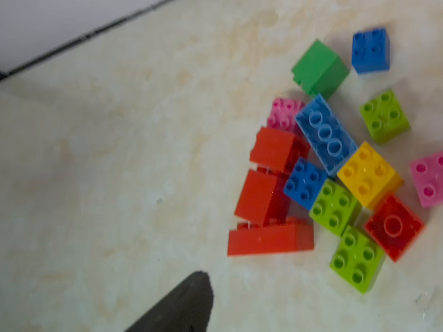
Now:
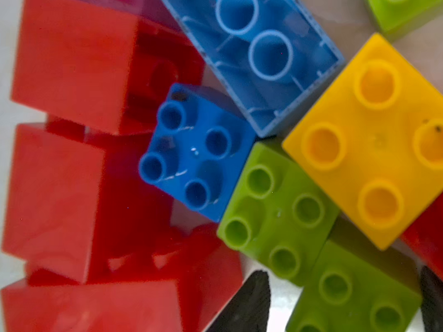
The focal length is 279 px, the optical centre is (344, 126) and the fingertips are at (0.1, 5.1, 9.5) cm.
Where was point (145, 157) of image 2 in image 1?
[287, 182]
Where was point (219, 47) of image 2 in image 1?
[317, 144]
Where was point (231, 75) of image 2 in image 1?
[320, 154]
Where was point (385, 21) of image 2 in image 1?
[372, 136]
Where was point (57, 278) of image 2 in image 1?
[251, 225]
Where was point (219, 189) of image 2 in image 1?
[311, 195]
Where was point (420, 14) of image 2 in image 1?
[384, 134]
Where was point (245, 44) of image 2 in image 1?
[326, 144]
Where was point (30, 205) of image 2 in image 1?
[247, 197]
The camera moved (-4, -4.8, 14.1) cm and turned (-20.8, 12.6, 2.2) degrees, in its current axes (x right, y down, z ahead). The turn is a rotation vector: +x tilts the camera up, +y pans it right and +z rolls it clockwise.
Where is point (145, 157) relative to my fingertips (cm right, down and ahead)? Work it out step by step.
Same point in image 1: (287, 182)
Lens distortion: small
Without the rotation = (287, 182) rotated by (20.8, -12.6, -2.2) degrees = (219, 83)
Parallax in x = 219 − 145 = 74 px
Pixels from centre = 219 − 344 = -125 px
Depth = (focal length × move right − pixels from centre × move ahead) ÷ parallax = (279 × (-4) − (-125) × 14.1) ÷ 74 = (-1116 − (-1762.5)) ÷ 74 = 646.5 ÷ 74 = 8.7 cm
Right of the camera = (x − centre x) × depth ÷ focal length = (145 − 344) × 8.7 ÷ 279 = -6.2 cm
Down from the camera = (y − centre y) × depth ÷ focal length = (157 − 126) × 8.7 ÷ 279 = 1.0 cm
Offset = (right, down, depth) − fingertips = (-6.2, 1.0, 8.7) − (0.1, 5.1, 9.5) = (-6.3, -4.1, -0.8) cm
If I closed now, would that point be between the fingertips? no
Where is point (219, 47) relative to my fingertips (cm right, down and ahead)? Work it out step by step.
Same point in image 1: (317, 144)
Lens distortion: small
Without the rotation = (317, 144) rotated by (20.8, -12.6, -2.2) degrees = (248, 40)
Parallax in x = 248 − 219 = 29 px
Pixels from centre = 248 − 344 = -96 px
Depth = (focal length × move right − pixels from centre × move ahead) ÷ parallax = (279 × (-4) − (-96) × 14.1) ÷ 29 = (-1116 − (-1353.6)) ÷ 29 = 237.6 ÷ 29 = 8.2 cm
Right of the camera ≈ -3.7 cm
Down from the camera ≈ -2.2 cm
Offset = (right, down, depth) − fingertips = (-3.7, -2.2, 8.2) − (0.1, 5.1, 9.5) = (-3.8, -7.3, -1.3) cm
If I closed now, would that point be between the fingertips? no
